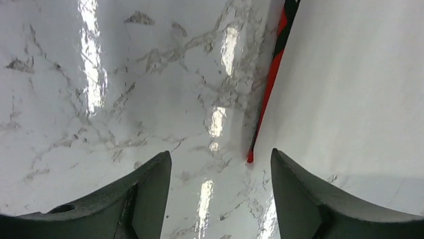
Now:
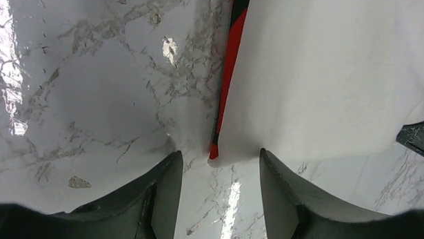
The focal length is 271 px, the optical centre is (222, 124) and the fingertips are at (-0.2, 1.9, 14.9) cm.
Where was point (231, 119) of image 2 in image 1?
[266, 129]
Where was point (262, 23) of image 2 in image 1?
[298, 53]
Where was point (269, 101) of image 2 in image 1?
[299, 118]
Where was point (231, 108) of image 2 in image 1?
[266, 121]
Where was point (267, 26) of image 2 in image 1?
[302, 56]
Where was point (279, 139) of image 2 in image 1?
[308, 151]
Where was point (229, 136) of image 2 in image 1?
[263, 144]
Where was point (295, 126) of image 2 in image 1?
[323, 142]
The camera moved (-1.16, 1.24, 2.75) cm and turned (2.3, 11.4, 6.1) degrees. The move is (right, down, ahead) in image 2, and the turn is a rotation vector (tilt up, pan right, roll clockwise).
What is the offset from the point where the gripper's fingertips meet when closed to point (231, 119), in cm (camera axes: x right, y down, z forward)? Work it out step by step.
In image 1: (266, 129)
Lens distortion: small
With the camera's turn undone = (266, 129) rotated by (-2.3, -11.4, -6.1) degrees = (213, 138)
Parallax in y = 138 − 119 = 19 px
Pixels from centre = 138 − 124 = 14 px
Depth = (focal length × move down − pixels from centre × move ahead) / parallax = (271 × 1.24 − 14 × 2.75) / 19 = (336.04 − 38.5) / 19 = 297.54 / 19 = 15.7 cm
Right of the camera = (x − centre x) × depth / focal length = (231 − 222) × 15.7 / 271 = 0.5 cm
Down from the camera = (y − centre y) × depth / focal length = (119 − 124) × 15.7 / 271 = -0.3 cm
Offset = (right, down, depth) − fingertips = (0.5, -0.3, 15.7) − (-0.2, 1.9, 14.9) = (0.7, -2.2, 0.8) cm
Between the fingers? no
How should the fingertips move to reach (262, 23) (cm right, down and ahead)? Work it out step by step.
In image 1: (298, 53)
Lens distortion: small
With the camera's turn undone = (298, 53) rotated by (-2.3, -11.4, -6.1) degrees = (235, 62)
Parallax in y = 62 − 23 = 39 px
Pixels from centre = 62 − 124 = -62 px
Depth = (focal length × move down − pixels from centre × move ahead) / parallax = (271 × 1.24 − (-62) × 2.75) / 39 = (336.04 − (-170.5)) / 39 = 506.54 / 39 = 13.0 cm
Right of the camera = (x − centre x) × depth / focal length = (262 − 222) × 13.0 / 271 = 1.9 cm
Down from the camera = (y − centre y) × depth / focal length = (23 − 124) × 13.0 / 271 = -4.8 cm
Offset = (right, down, depth) − fingertips = (1.9, -4.8, 13.0) − (-0.2, 1.9, 14.9) = (2.1, -6.7, -1.9) cm
Between the fingers? no
